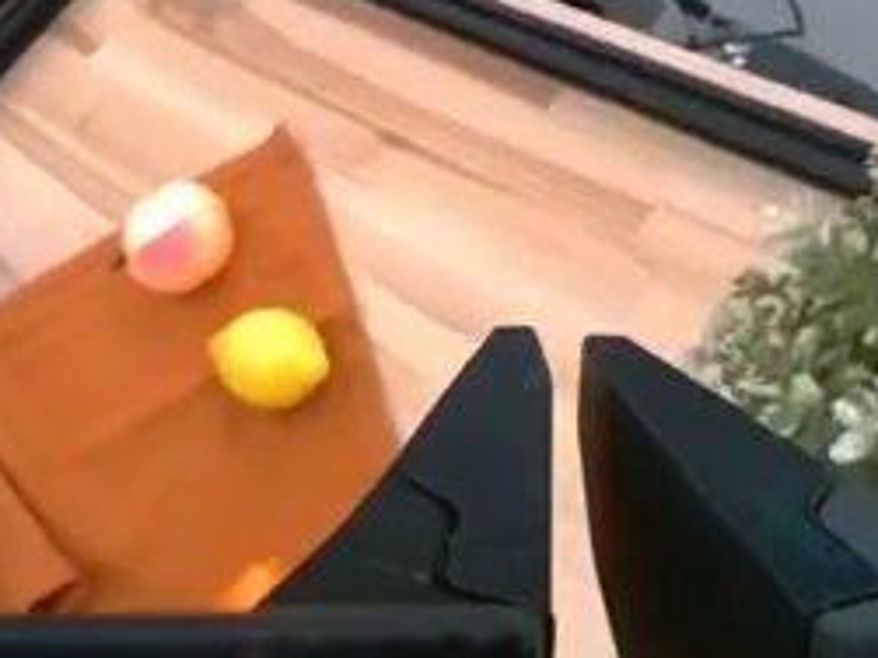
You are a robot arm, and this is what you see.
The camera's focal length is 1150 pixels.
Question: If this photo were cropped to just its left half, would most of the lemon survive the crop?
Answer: Yes.

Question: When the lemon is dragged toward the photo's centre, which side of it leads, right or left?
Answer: Right.

